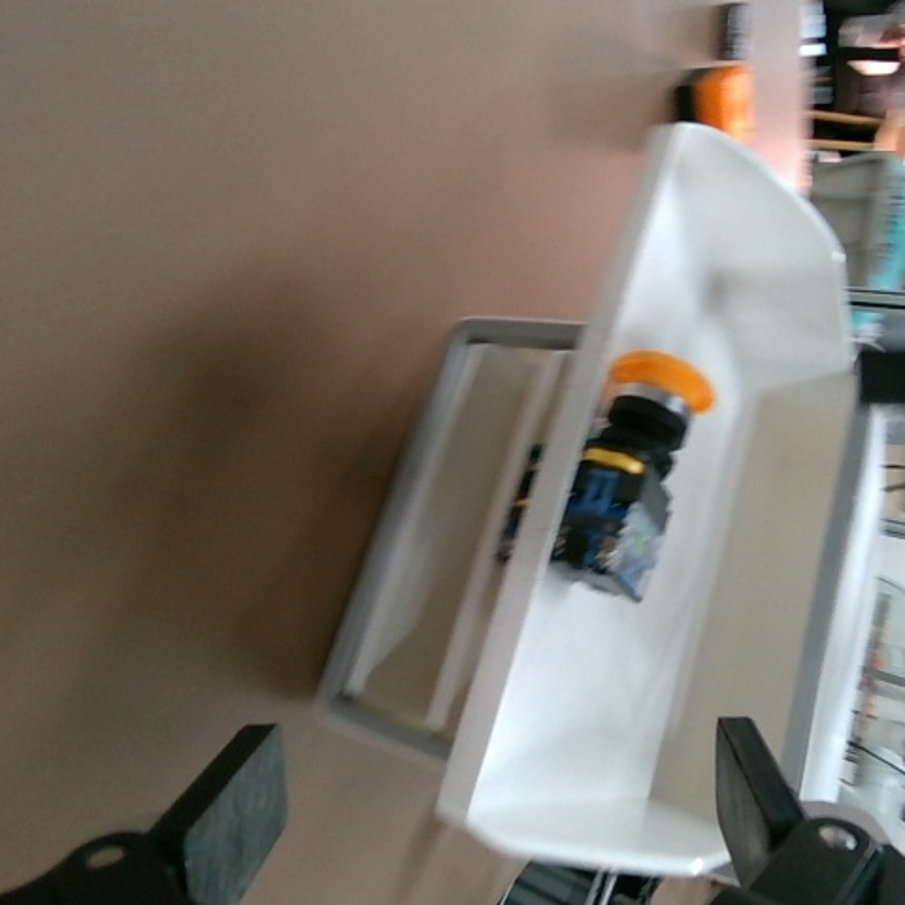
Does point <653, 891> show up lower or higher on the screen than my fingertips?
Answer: Lower
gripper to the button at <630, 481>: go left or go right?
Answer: Right
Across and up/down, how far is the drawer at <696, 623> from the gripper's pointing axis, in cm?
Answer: 9 centimeters right / 5 centimeters down
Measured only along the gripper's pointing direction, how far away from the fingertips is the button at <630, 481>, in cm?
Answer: Approximately 14 centimeters
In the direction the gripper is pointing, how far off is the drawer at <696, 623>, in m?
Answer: Approximately 0.23 meters
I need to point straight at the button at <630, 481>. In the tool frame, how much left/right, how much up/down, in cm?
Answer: 4 centimeters right / 4 centimeters up
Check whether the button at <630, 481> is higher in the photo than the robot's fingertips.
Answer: Yes
